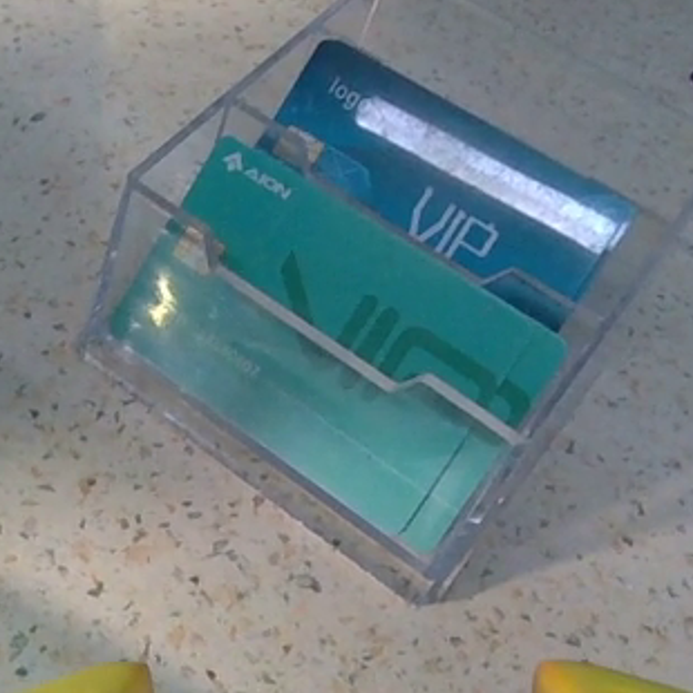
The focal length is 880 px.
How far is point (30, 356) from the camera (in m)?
0.213
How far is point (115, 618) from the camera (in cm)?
17.8
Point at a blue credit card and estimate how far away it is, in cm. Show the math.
Pixel: (508, 213)
Endpoints: (296, 81), (597, 269)
Apparent size = sqrt((597 - 296)^2 + (269 - 81)^2) = 355 px
Actual size ≈ 8.6 cm
Distance = focal length * actual size / apparent size = 880 * 8.6 / 355 = 21.3 cm
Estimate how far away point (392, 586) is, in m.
0.192
